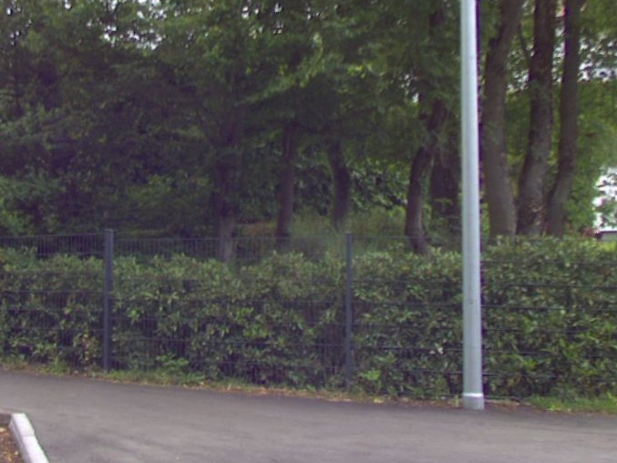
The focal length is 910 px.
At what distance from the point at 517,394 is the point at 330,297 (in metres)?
1.96

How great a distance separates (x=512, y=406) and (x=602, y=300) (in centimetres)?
122

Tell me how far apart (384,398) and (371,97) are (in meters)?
4.58

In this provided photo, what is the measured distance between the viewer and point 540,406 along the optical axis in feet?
28.2

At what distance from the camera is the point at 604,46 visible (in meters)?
15.0

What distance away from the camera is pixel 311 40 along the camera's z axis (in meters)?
10.1

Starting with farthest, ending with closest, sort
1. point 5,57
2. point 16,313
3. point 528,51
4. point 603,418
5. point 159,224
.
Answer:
point 528,51
point 159,224
point 5,57
point 16,313
point 603,418

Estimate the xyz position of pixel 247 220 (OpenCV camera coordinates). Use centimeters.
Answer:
(-83, -15, 1224)

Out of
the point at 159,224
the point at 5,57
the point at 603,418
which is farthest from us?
the point at 159,224

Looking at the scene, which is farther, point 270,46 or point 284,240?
point 284,240

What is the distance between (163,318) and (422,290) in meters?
2.91

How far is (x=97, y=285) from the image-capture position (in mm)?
9653

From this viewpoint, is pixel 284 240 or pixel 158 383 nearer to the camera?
pixel 158 383

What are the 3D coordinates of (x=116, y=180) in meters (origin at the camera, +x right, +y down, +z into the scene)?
(-2.72, -0.71, 12.70)

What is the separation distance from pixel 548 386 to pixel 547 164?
520 inches

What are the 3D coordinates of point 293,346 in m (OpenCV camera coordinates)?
(-0.16, 1.08, 8.94)

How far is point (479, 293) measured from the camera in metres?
8.31

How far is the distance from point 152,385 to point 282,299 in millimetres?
1538

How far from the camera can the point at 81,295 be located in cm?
1065

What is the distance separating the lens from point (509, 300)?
9.17 m

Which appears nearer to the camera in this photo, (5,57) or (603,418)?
(603,418)

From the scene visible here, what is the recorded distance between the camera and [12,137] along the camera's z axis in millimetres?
9998

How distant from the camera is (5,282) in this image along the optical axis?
1021 centimetres
